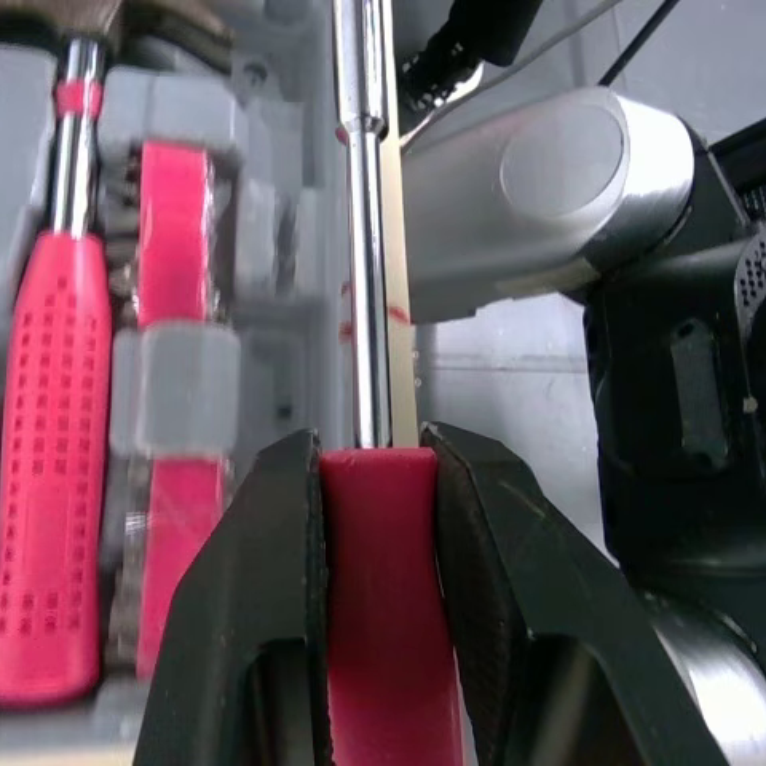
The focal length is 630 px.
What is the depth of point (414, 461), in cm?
8.8
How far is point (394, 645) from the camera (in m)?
0.082
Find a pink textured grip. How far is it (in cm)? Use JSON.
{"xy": [42, 634], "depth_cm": 12.7}
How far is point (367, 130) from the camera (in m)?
0.109
